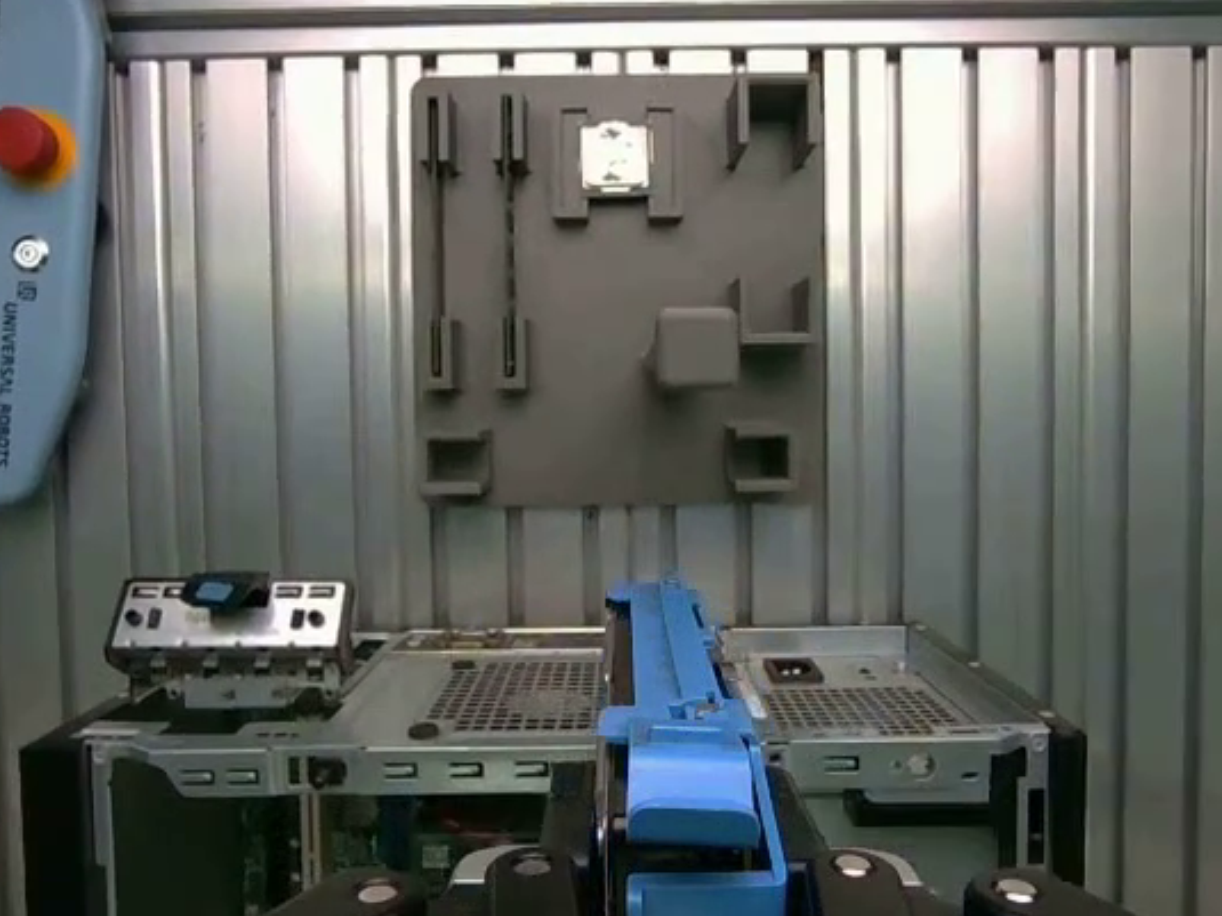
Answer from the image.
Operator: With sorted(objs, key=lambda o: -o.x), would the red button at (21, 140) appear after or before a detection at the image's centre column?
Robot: After
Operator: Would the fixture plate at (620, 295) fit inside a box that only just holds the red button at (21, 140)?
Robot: No
